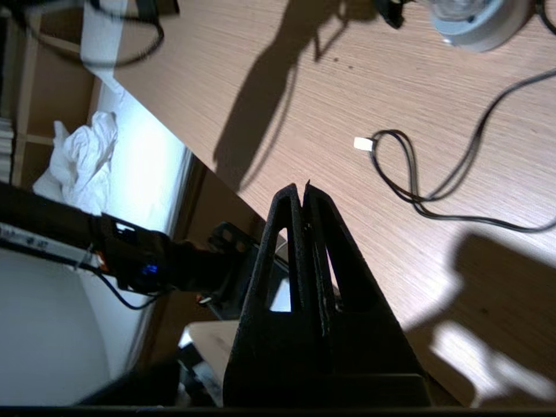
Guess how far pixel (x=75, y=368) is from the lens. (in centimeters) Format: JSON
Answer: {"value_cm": 173}
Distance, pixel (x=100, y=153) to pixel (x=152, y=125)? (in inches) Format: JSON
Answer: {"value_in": 22}
